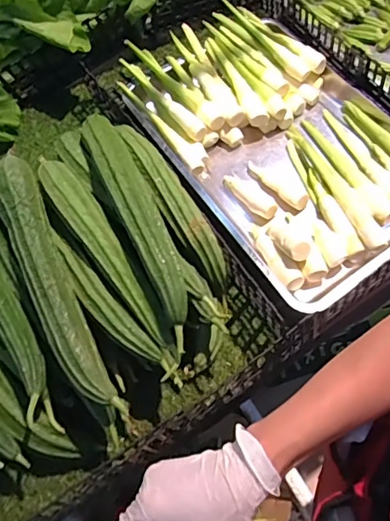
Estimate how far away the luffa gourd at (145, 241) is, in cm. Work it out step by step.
Edge pixels: (92, 115), (185, 321)
Real span ≈ 32.1 cm
Span in pixels = √((185 - 92)² + (321 - 115)²) = 226 px
Focal length ≈ 490 px
Depth = focal length · real span / span in pixels = 490 · 32.1 / 226 = 69.6 cm
